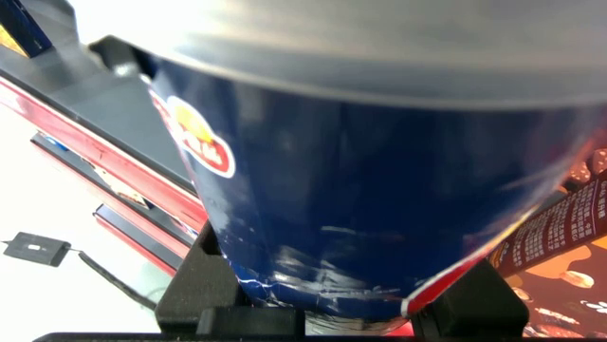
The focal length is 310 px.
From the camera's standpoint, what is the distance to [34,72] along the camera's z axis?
0.39 meters

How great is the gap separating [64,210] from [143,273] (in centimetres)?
44.5

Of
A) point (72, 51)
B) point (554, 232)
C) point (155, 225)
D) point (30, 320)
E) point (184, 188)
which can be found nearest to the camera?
point (554, 232)

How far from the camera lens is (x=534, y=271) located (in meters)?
0.16

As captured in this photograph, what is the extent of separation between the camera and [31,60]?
396mm

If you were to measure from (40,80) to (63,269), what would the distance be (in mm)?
1076

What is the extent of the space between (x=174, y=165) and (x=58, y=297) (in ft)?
3.87

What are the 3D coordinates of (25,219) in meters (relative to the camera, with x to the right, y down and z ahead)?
(-1.091, 0.193, 1.224)

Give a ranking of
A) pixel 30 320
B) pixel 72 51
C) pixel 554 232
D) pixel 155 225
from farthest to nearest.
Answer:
pixel 30 320 → pixel 155 225 → pixel 72 51 → pixel 554 232

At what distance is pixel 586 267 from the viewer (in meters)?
0.14

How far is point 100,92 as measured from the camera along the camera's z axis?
1.215 ft

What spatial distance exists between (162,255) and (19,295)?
0.57 meters

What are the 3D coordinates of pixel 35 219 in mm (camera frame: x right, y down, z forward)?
(-1051, 193, 1225)

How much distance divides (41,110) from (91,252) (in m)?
1.02

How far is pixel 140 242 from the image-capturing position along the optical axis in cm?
108.6

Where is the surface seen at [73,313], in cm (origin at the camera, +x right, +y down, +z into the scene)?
(-79.4, 50.0, 108.1)

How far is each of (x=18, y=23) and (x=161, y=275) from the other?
966 millimetres

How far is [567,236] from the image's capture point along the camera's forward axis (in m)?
0.14

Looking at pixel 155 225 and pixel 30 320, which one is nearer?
pixel 155 225

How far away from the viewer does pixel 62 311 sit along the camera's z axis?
3.565ft

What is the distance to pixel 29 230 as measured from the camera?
1.20 meters

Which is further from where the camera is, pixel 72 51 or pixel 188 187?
pixel 72 51

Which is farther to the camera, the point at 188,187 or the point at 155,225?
the point at 155,225
